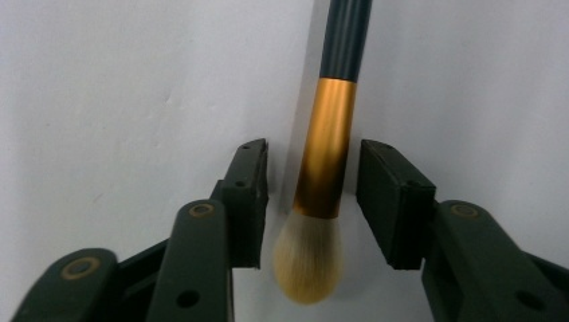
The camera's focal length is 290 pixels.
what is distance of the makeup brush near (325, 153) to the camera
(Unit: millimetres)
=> 98 mm.
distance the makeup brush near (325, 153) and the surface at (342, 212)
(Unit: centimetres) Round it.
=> 3 cm.
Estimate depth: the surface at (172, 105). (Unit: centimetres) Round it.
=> 11 cm.
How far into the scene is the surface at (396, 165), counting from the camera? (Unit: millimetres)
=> 79 mm.
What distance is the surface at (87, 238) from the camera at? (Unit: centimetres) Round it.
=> 12 cm.
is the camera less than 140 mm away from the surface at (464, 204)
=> Yes.
